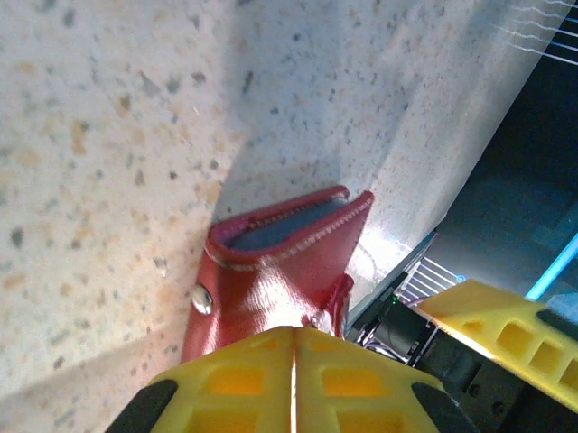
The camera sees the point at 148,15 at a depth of 47mm.
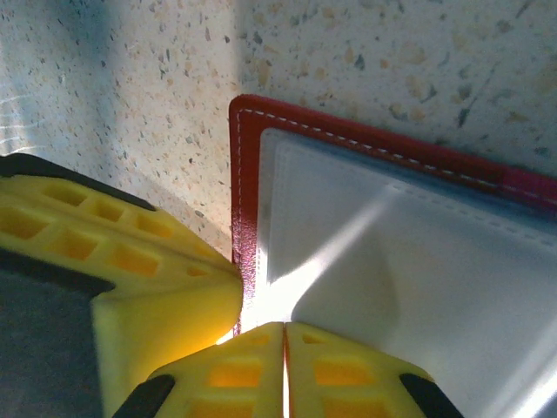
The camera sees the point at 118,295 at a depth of 62mm.
